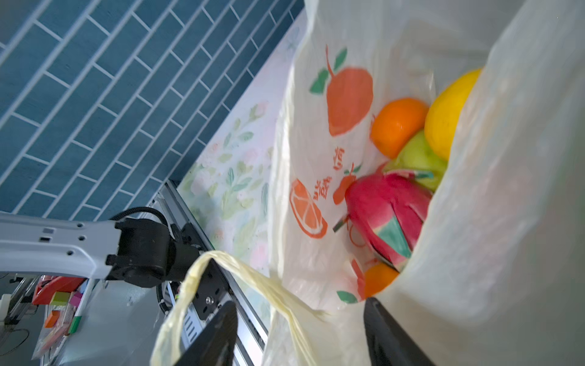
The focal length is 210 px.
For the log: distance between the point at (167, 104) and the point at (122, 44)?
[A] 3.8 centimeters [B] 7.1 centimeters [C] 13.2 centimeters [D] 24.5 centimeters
C
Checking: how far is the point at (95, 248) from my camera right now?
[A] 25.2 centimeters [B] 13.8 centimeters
A
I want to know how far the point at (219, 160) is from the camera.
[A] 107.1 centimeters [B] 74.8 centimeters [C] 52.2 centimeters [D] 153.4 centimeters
C
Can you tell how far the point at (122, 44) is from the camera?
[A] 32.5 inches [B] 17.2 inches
B
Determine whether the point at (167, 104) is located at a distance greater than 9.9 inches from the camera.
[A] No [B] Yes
B
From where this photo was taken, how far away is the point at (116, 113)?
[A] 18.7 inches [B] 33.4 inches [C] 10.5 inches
A
